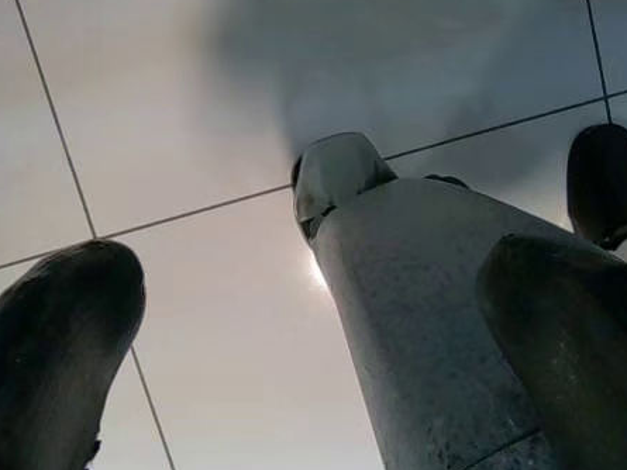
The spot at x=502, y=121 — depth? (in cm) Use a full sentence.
The camera sees the spot at x=502, y=121 at a depth of 59.0 cm.
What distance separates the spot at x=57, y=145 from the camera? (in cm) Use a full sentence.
From the viewpoint of this photo, the spot at x=57, y=145 is 55.8 cm away.
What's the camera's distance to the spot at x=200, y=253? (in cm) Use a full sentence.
The range from the camera to the spot at x=200, y=253 is 59.2 cm.
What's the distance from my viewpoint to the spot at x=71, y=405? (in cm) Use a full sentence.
Relative to the camera, the spot at x=71, y=405 sits at a depth of 7.0 cm.
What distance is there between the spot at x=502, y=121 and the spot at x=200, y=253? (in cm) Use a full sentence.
The spot at x=502, y=121 and the spot at x=200, y=253 are 33.5 cm apart.
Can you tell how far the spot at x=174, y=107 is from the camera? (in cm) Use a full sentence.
The spot at x=174, y=107 has a depth from the camera of 57.3 cm.
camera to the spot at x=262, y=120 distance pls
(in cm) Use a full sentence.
The distance between the lens and the spot at x=262, y=120 is 57.4 cm.
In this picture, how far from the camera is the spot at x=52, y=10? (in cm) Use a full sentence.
The estimated depth of the spot at x=52, y=10 from the camera is 55.6 cm.
